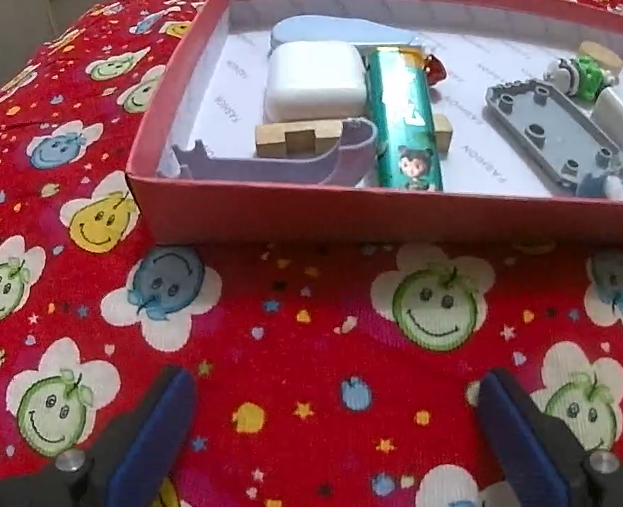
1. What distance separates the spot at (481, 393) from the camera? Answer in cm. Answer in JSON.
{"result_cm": 10.6}
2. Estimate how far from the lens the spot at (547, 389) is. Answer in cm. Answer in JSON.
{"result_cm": 11.0}
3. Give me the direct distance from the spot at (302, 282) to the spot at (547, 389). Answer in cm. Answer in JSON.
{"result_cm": 8.3}
